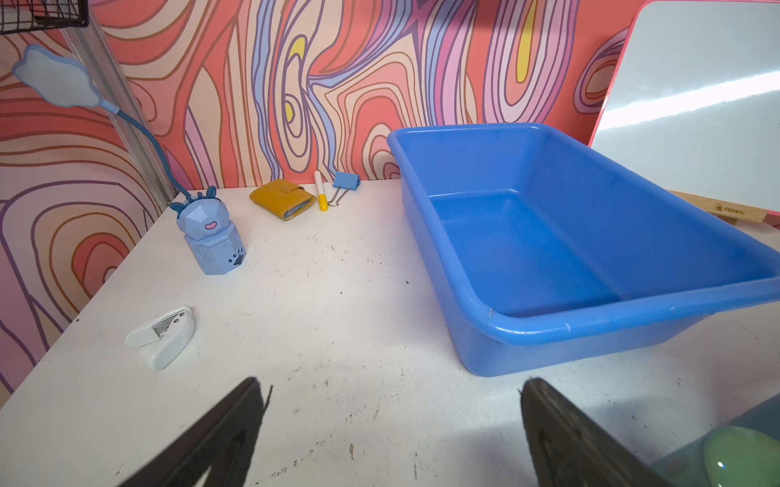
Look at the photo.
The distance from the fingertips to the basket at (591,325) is 168 millimeters.
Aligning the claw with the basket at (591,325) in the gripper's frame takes 139 millimeters right and 47 millimeters down.
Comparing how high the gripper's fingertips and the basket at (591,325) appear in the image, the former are lower.
